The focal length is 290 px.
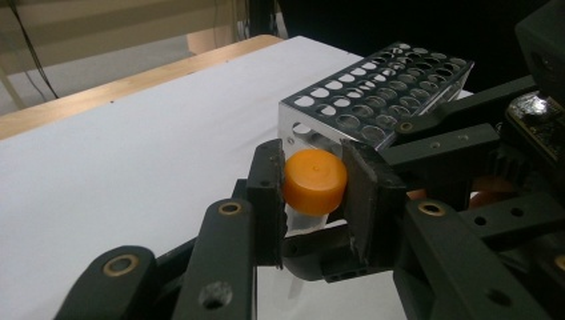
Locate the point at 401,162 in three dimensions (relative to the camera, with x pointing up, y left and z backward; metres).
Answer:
(-0.001, -0.046, -0.110)

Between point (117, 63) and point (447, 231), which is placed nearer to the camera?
point (447, 231)

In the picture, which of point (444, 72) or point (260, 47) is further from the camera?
point (260, 47)

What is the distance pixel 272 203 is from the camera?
0.251ft

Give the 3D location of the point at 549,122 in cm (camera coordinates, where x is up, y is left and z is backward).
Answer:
(1.2, -8.6, -9.2)

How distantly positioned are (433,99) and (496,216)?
0.724 ft

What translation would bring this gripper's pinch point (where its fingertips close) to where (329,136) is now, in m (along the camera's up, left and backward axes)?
(0.027, -0.030, -0.128)

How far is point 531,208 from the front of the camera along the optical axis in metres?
0.08

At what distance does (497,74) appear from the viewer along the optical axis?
86.0cm

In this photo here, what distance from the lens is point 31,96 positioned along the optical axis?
1273 millimetres

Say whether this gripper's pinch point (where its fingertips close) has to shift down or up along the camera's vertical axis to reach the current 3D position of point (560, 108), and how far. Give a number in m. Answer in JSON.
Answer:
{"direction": "up", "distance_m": 0.024}

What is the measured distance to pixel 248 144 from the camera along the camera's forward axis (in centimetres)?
33.3

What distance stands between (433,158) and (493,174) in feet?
0.08

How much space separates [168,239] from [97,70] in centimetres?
215.7

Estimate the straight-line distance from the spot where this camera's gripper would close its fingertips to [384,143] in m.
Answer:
0.13

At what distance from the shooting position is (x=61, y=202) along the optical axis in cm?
26.1

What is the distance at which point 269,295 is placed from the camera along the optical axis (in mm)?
206

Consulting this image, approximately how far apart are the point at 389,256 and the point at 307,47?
55.0cm

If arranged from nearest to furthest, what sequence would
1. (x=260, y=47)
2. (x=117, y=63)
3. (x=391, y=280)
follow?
1. (x=391, y=280)
2. (x=260, y=47)
3. (x=117, y=63)

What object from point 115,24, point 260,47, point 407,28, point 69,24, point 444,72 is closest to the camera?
point 444,72

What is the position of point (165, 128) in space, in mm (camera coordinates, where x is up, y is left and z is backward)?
(38, 141, -350)

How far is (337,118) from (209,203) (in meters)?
0.14

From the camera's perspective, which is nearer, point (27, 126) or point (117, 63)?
point (27, 126)

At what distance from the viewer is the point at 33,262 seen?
21.7 cm

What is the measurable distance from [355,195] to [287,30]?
1580mm

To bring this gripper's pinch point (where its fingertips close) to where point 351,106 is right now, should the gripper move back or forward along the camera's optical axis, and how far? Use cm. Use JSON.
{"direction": "forward", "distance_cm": 14.7}

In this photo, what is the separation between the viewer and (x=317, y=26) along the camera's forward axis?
52.08 inches
